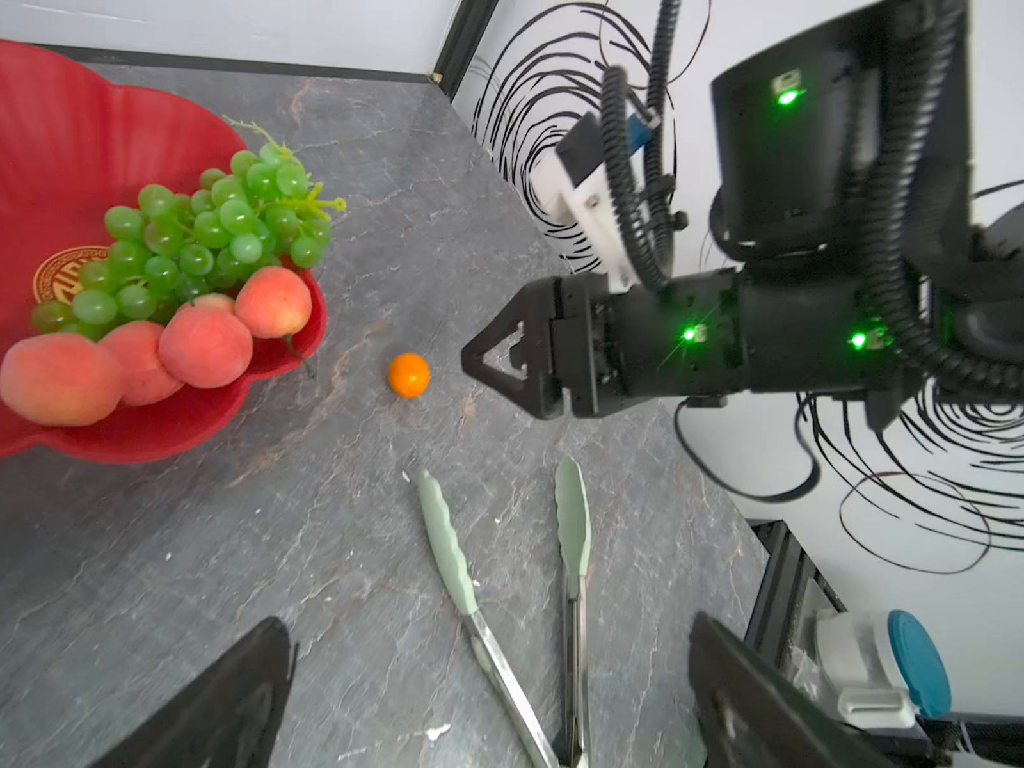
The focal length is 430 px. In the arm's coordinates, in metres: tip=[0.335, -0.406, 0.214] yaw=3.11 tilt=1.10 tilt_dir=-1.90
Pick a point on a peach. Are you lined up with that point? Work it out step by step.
Peach: pixel (57, 382)
Where the gripper would land if it went straight down: (306, 663)
Error right in the picture ≈ -0.139 m
Error up in the picture ≈ 0.101 m
Picture right, in the arm's axes = (cos(yaw), sin(yaw)) = (cos(3.11), sin(3.11)) = (-1.000, 0.032)
Picture up, in the arm's axes = (-sin(yaw), cos(yaw)) = (-0.032, -1.000)
Move = error right × picture right + error up × picture up = -0.139 × (-1.000, 0.032) + 0.101 × (-0.032, -1.000) = (0.136, -0.105) m
New position = tip + move = (0.335, -0.406) + (0.136, -0.105) = (0.471, -0.511) m
Length of the move = √(0.136² + (-0.105)²) = 0.172 m
Lined up (within 0.02 m)? 0.172 ≥ 0.02, so no
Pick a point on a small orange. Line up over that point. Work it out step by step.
Small orange: pixel (408, 372)
Where the gripper would land if it went straight down: (306, 663)
Error right in the picture ≈ 0.031 m
Error up in the picture ≈ 0.180 m
Picture right, in the arm's axes = (cos(yaw), sin(yaw)) = (cos(3.11), sin(3.11)) = (-1.000, 0.032)
Picture up, in the arm's axes = (-sin(yaw), cos(yaw)) = (-0.032, -1.000)
Move = error right × picture right + error up × picture up = 0.031 × (-1.000, 0.032) + 0.180 × (-0.032, -1.000) = (-0.037, -0.179) m
New position = tip + move = (0.335, -0.406) + (-0.037, -0.179) = (0.298, -0.585) m
Length of the move = √((-0.037)² + (-0.179)²) = 0.183 m
Lined up before the move (within 0.02 m)? 0.183 ≥ 0.02, so no
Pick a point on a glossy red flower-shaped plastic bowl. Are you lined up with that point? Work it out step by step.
Glossy red flower-shaped plastic bowl: pixel (19, 145)
Where the gripper would land if it went straight down: (306, 663)
Error right in the picture ≈ -0.224 m
Error up in the picture ≈ 0.252 m
Picture right, in the arm's axes = (cos(yaw), sin(yaw)) = (cos(3.11), sin(3.11)) = (-1.000, 0.032)
Picture up, in the arm's axes = (-sin(yaw), cos(yaw)) = (-0.032, -1.000)
Move = error right × picture right + error up × picture up = -0.224 × (-1.000, 0.032) + 0.252 × (-0.032, -1.000) = (0.216, -0.259) m
New position = tip + move = (0.335, -0.406) + (0.216, -0.259) = (0.551, -0.665) m
Length of the move = √(0.216² + (-0.259)²) = 0.337 m
Lined up (within 0.02 m)? 0.337 ≥ 0.02, so no
